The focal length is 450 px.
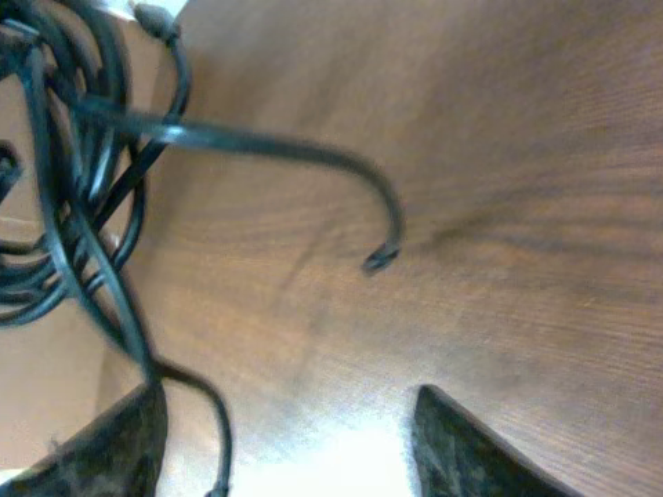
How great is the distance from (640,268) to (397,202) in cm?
11.5

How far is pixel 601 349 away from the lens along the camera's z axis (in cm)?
16.1

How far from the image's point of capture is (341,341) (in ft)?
0.887

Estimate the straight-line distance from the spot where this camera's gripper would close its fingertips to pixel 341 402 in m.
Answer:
0.176

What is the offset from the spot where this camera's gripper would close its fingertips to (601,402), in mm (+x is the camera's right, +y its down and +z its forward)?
(99, 17, 64)

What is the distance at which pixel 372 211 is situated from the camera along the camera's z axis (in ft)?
0.883

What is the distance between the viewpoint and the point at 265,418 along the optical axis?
32.1cm

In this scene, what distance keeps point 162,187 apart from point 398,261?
0.528m

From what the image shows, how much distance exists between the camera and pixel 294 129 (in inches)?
14.28

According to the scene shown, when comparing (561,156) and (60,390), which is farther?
(60,390)

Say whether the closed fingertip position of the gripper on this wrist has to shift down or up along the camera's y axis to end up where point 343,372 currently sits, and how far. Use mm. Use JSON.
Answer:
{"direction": "down", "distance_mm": 38}

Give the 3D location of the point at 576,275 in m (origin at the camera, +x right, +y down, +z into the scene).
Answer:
(0.089, 0.010, 0.172)

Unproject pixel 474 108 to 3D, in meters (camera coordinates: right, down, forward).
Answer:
(0.069, -0.068, 0.223)

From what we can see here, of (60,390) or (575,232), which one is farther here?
(60,390)

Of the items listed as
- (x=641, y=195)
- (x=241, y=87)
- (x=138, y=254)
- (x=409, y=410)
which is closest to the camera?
(x=641, y=195)

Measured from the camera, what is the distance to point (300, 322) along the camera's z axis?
1.013 feet

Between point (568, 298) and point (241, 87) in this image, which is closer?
point (568, 298)

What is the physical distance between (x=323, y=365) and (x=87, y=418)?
2.174 ft

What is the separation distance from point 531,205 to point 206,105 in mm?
477

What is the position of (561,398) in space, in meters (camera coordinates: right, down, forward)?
(0.082, 0.054, 0.169)

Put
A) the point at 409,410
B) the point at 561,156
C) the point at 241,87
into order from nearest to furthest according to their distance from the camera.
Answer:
the point at 561,156 → the point at 409,410 → the point at 241,87

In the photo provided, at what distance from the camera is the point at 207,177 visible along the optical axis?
51.3 cm

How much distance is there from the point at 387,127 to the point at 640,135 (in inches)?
5.33

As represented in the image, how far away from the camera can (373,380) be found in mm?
244

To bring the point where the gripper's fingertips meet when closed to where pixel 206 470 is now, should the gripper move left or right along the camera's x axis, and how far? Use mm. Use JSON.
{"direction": "left", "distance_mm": 101}

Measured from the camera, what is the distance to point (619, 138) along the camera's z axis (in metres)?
0.169

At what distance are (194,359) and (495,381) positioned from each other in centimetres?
33.6
